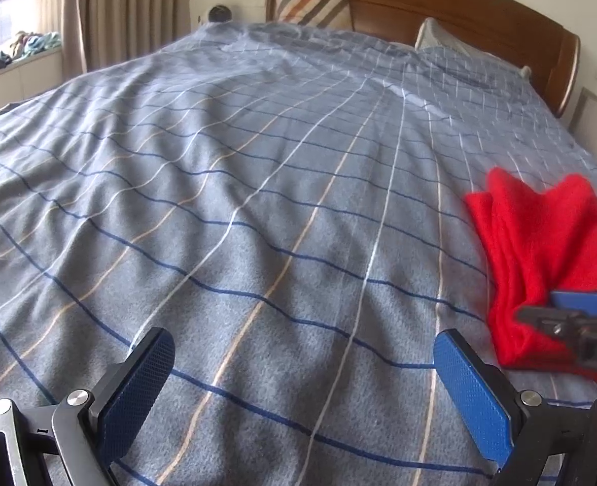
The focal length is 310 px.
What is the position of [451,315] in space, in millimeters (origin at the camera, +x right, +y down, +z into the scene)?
(90, 43, 165)

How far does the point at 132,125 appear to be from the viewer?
1.003 feet

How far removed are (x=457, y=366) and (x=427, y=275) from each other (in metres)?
0.109

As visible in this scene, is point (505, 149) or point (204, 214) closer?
point (204, 214)

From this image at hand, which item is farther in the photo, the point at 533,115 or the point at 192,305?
the point at 533,115

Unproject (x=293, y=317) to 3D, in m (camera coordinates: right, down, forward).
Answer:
(-0.002, 0.037, 0.153)

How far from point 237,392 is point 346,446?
2.00 inches

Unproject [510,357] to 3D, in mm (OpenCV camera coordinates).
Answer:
(123, 67, 143)

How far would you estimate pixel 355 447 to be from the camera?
0.107 metres

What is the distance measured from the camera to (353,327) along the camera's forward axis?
15.4 cm

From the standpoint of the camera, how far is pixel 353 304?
16.6 centimetres

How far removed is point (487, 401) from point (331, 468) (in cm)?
6.9

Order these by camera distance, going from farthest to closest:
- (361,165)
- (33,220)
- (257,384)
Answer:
(361,165) > (33,220) > (257,384)

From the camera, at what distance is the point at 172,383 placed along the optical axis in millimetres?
119

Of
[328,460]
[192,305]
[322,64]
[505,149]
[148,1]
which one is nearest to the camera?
[328,460]

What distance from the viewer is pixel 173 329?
0.139 m

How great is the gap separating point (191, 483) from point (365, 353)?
3.86 inches

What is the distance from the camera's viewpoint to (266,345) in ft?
0.452

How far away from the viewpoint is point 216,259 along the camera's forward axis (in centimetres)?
17.8

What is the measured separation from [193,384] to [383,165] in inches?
10.18

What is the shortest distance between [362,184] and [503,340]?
0.551ft

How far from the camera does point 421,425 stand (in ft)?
0.377

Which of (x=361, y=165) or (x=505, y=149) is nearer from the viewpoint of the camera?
(x=361, y=165)
